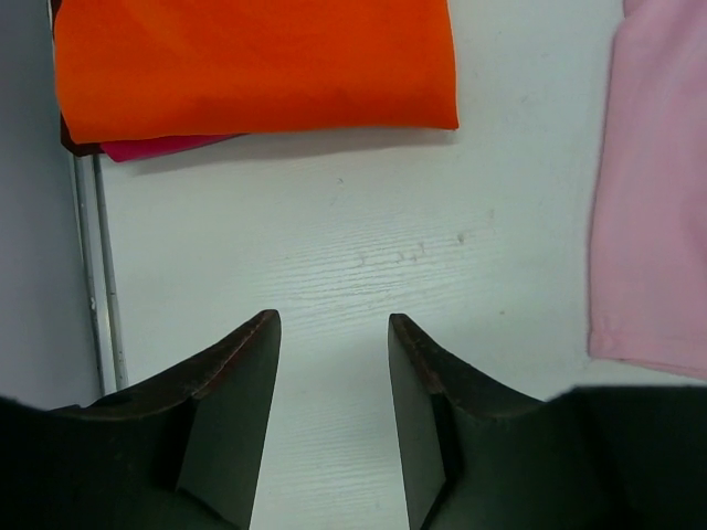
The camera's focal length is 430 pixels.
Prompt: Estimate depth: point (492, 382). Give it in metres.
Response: about 0.087m

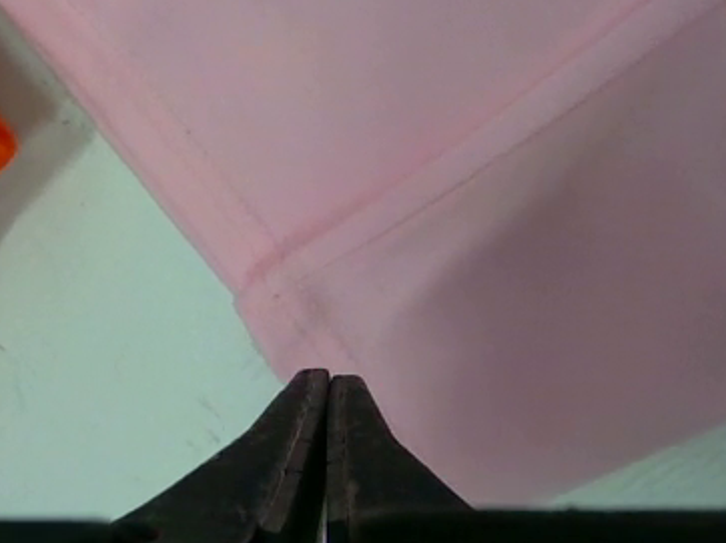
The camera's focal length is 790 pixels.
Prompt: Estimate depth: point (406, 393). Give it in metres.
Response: about 0.198m

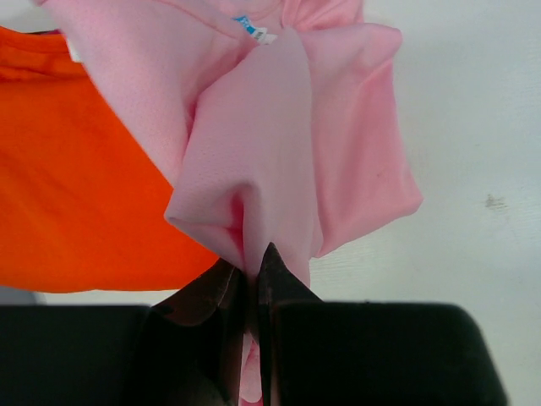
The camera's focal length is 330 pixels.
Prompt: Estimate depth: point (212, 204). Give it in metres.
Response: about 0.106m

